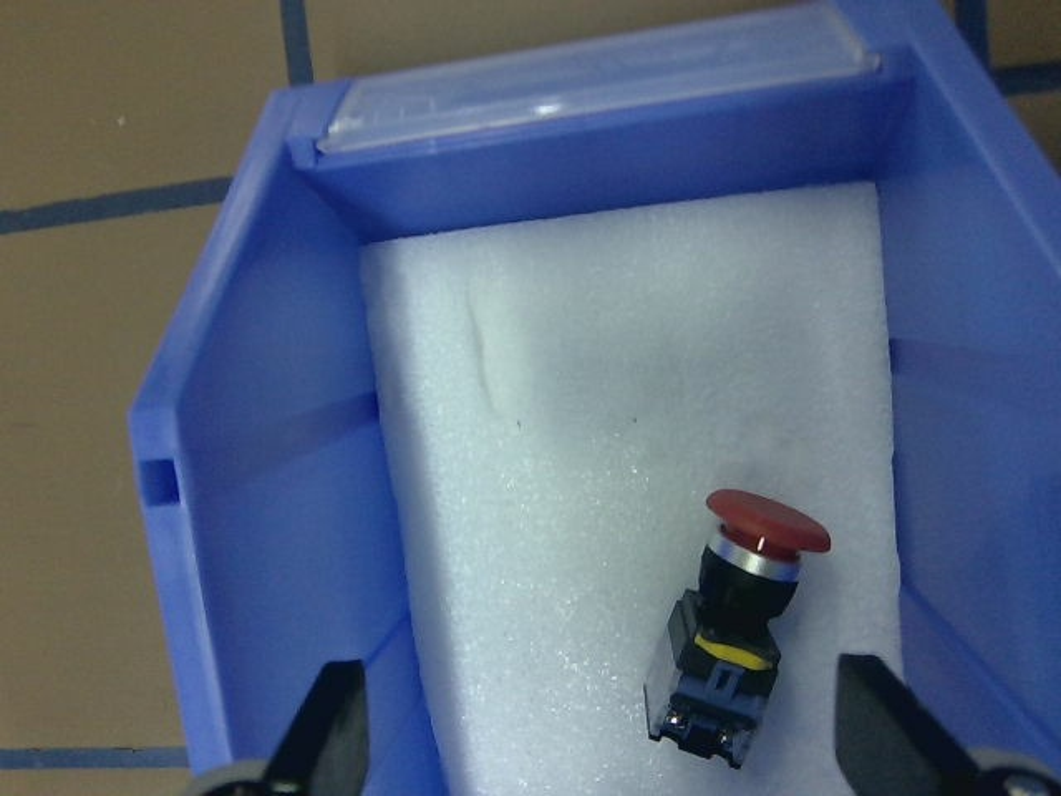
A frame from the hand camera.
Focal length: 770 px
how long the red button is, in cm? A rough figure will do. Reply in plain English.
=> Approximately 4 cm.
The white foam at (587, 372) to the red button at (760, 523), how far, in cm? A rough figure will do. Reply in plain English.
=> Straight line: 8 cm.
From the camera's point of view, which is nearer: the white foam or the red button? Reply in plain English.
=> The nearer one is the red button.
